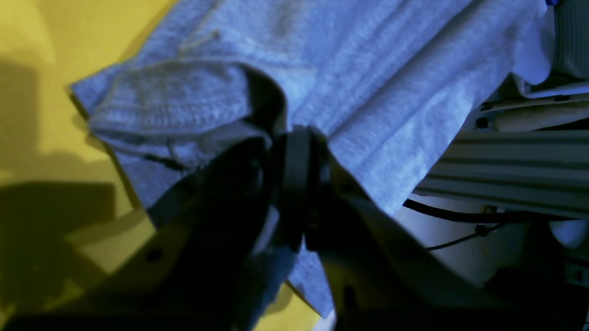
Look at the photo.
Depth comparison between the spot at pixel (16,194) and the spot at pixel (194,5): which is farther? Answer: the spot at pixel (194,5)
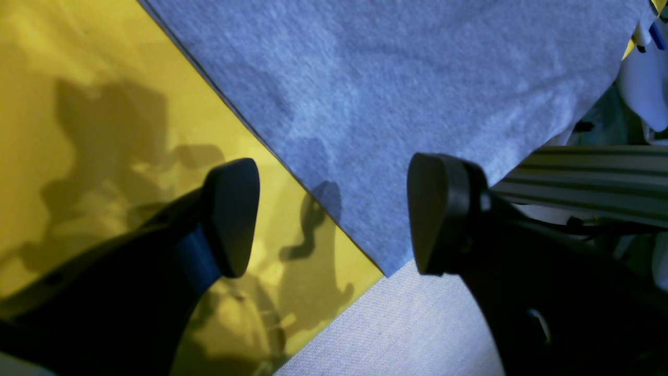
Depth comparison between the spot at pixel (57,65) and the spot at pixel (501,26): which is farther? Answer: the spot at pixel (501,26)
